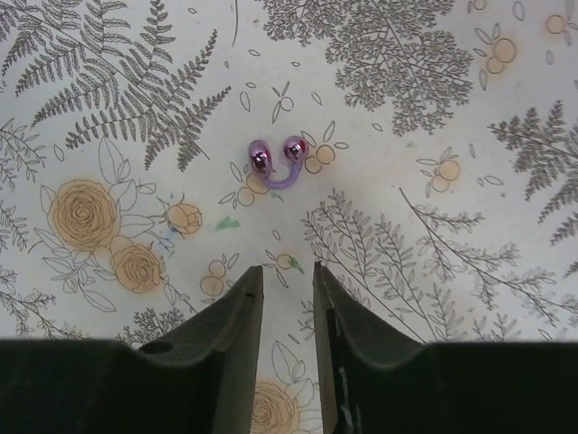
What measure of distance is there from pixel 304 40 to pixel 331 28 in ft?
0.046

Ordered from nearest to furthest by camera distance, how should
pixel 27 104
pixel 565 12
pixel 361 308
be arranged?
pixel 361 308 → pixel 565 12 → pixel 27 104

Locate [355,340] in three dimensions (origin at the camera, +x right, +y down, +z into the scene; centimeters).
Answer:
(1.3, 2.5, 7.8)

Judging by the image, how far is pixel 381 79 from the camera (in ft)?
0.621

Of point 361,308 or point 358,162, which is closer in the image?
point 361,308

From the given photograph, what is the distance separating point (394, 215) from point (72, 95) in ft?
0.586

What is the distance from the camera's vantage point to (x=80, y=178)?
211 millimetres

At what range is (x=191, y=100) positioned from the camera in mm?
200

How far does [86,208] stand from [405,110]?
0.175m

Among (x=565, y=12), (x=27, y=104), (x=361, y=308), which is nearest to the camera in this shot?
(x=361, y=308)

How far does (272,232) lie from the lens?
0.203 meters

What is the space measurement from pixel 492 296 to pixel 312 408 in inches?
4.43

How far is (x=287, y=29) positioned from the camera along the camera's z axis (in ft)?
0.627

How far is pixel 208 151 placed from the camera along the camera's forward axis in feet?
0.663

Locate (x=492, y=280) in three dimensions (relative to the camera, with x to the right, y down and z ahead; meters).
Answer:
(0.103, 0.032, 0.195)

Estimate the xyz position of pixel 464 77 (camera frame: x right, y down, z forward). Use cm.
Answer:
(8.4, -6.6, 18.5)

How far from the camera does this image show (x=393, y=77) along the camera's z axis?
7.43 inches

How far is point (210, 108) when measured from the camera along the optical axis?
19.9cm

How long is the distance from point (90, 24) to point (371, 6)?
0.142 meters

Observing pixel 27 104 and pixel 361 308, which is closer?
pixel 361 308

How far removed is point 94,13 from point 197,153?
0.289 ft

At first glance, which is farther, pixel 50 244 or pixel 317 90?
pixel 50 244

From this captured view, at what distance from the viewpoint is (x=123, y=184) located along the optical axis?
0.209m
